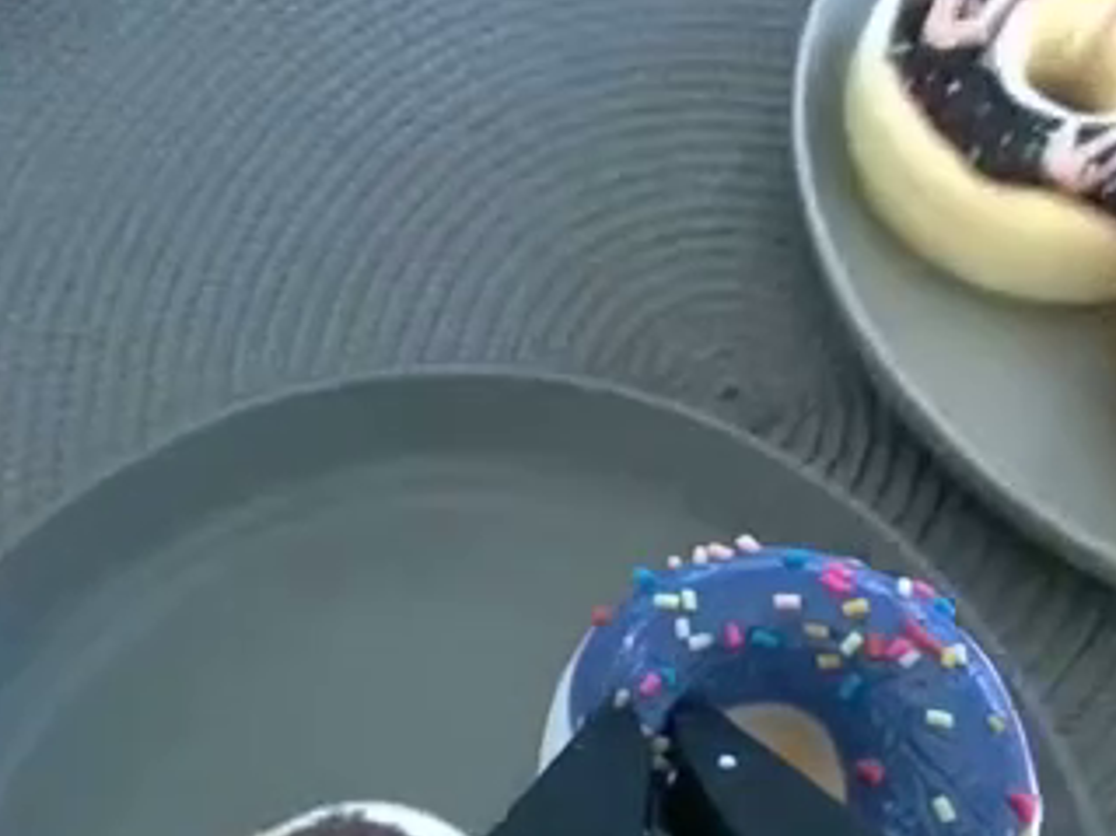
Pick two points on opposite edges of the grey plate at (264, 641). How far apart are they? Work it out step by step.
Physical span: about 6.5 cm
Opposite edges: (176, 440), (355, 797)
Span in the image = sqrt((355 - 176)^2 + (797 - 440)^2) = 399 px
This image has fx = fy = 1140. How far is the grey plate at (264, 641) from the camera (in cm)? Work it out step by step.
Depth = focal length * physical span / span in the image = 1140 * 6.5 / 399 = 18.6 cm
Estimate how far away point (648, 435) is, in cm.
19.2
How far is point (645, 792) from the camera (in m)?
0.087
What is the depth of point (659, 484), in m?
0.194
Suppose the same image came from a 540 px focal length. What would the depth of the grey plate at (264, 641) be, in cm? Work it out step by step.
Depth = focal length * physical span / span in the image = 540 * 6.5 / 399 = 8.8 cm
